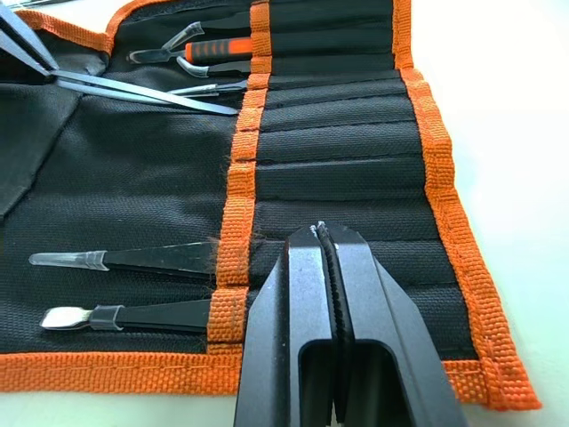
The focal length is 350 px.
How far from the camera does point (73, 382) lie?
9.1 centimetres

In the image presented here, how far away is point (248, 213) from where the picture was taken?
0.115 meters

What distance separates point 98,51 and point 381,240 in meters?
0.180

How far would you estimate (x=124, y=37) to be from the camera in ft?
0.619

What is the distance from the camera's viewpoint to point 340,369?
2.40 inches

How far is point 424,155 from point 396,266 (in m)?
0.041

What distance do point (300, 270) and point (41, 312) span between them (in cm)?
8.5

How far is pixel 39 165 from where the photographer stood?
0.455ft

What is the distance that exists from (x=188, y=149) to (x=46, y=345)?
79 mm

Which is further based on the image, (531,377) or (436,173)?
(436,173)

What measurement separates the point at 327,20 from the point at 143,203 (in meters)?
0.119

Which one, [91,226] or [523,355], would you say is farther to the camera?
[91,226]

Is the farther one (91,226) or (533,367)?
(91,226)

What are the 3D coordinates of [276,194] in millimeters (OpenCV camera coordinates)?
(-3, -6, 120)

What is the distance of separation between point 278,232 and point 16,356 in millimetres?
81

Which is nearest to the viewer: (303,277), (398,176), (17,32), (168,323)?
(303,277)

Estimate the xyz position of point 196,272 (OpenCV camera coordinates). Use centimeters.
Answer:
(-2.6, 1.8, 10.3)

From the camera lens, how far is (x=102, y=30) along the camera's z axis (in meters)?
0.197

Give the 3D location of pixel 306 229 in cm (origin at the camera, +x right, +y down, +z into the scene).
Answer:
(0.6, 0.4, 9.3)

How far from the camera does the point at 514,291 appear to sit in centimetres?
9.8

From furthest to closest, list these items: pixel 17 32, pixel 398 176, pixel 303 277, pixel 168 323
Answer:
pixel 17 32 > pixel 398 176 > pixel 168 323 > pixel 303 277

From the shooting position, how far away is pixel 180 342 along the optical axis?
94mm

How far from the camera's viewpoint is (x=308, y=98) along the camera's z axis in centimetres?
14.8
